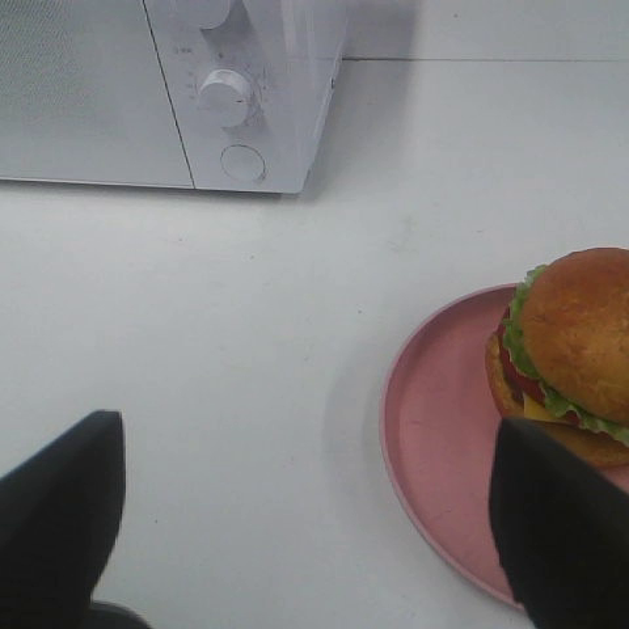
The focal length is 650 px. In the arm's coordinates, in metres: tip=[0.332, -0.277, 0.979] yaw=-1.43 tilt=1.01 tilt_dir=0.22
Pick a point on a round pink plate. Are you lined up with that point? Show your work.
Round pink plate: at (452, 446)
Where the gripper would land if lowered straight down: below the picture
Error right in the picture ~ 0.058 m
Error up in the picture ~ 0.111 m
Picture right, in the arm's axes = (cos(yaw), sin(yaw)) = (cos(-1.43), sin(-1.43)) = (0.140, -0.990)
Picture up, in the arm's axes = (-sin(yaw), cos(yaw)) = (0.990, 0.140)
Move = error right * picture right + error up * picture up = 0.058 * (0.140, -0.990) + 0.111 * (0.990, 0.140) = (0.118, -0.042) m
Goal = tip + move = (0.332, -0.277) + (0.118, -0.042) = (0.450, -0.319) m
Length of the move = sqrt(0.118**2 + (-0.042)**2) = 0.125 m
Lined up (within 0.02 m)? 0.125 >= 0.02, so no
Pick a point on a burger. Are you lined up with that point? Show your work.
Burger: at (613, 351)
Where the gripper would land if lowered straight down: below the picture
Error right in the picture ~ 0.129 m
Error up in the picture ~ 0.116 m
Picture right, in the arm's axes = (cos(yaw), sin(yaw)) = (cos(-1.43), sin(-1.43)) = (0.140, -0.990)
Picture up, in the arm's axes = (-sin(yaw), cos(yaw)) = (0.990, 0.140)
Move = error right * picture right + error up * picture up = 0.129 * (0.140, -0.990) + 0.116 * (0.990, 0.140) = (0.133, -0.111) m
Goal = tip + move = (0.332, -0.277) + (0.133, -0.111) = (0.465, -0.388) m
Length of the move = sqrt(0.133**2 + (-0.111)**2) = 0.173 m
Lined up (within 0.02 m)? 0.173 >= 0.02, so no
